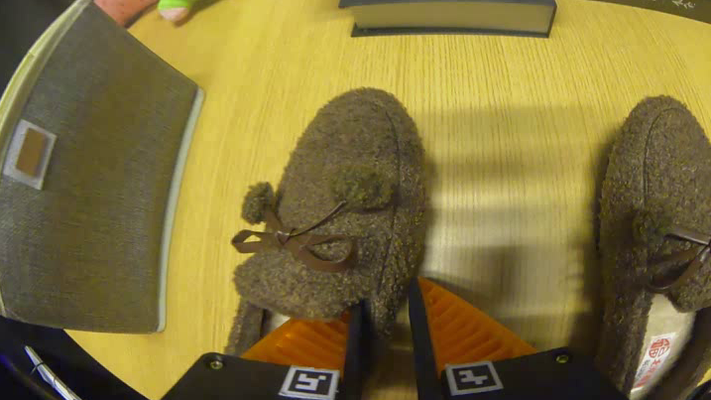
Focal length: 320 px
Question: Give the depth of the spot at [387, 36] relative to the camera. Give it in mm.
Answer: 234 millimeters

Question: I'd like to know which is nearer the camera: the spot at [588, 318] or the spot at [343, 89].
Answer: the spot at [588, 318]

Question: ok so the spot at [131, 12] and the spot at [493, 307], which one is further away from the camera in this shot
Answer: the spot at [131, 12]

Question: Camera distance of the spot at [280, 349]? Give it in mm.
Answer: 95 millimeters

